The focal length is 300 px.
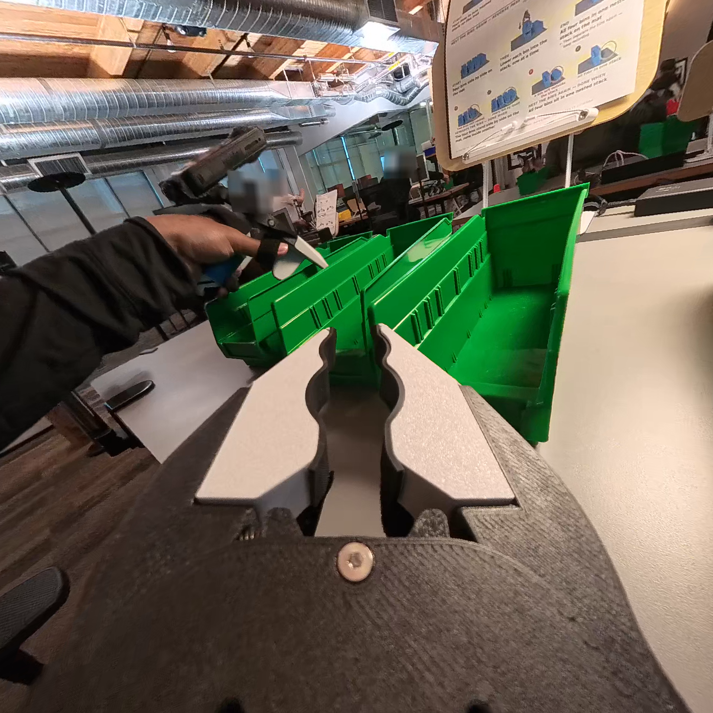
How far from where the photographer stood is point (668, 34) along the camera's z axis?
9.311ft

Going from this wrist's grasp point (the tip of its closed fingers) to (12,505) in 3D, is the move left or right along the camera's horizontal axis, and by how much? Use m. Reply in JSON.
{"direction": "left", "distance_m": 2.282}

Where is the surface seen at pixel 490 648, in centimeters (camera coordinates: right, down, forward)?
(1.9, 4.1, 4.2)

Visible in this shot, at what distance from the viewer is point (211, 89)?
4.38 meters

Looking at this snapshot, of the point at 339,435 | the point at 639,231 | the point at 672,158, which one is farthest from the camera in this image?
the point at 672,158

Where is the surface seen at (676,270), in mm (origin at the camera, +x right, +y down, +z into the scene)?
(327, -88, 306)

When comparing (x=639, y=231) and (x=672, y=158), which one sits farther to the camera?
(x=672, y=158)

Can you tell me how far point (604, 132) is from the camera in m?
1.71

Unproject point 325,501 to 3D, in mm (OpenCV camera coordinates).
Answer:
(-21, 96, 199)

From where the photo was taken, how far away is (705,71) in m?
1.08

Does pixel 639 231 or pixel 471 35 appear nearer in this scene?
pixel 639 231

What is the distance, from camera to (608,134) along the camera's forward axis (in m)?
1.69

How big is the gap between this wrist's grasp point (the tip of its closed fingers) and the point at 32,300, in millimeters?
332

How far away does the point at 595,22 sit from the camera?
434mm

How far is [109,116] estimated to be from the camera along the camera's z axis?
12.311 feet

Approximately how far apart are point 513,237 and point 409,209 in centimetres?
420.9

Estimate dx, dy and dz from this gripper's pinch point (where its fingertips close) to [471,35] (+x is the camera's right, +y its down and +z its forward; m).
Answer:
(0.209, -0.562, 0.385)

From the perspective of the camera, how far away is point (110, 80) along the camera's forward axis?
3.61 m

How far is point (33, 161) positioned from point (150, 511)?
705.7 cm

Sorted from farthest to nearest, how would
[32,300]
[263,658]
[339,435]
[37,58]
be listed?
[37,58] > [32,300] > [339,435] > [263,658]

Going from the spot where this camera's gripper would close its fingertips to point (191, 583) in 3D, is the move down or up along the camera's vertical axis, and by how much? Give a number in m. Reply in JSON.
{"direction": "down", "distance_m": 0.051}

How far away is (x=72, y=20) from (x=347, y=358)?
204.65 inches

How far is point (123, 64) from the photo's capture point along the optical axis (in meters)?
3.51

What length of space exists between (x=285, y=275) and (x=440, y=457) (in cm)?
35.4

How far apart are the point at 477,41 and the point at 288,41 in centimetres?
583.0

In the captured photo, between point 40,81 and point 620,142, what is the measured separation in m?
5.35
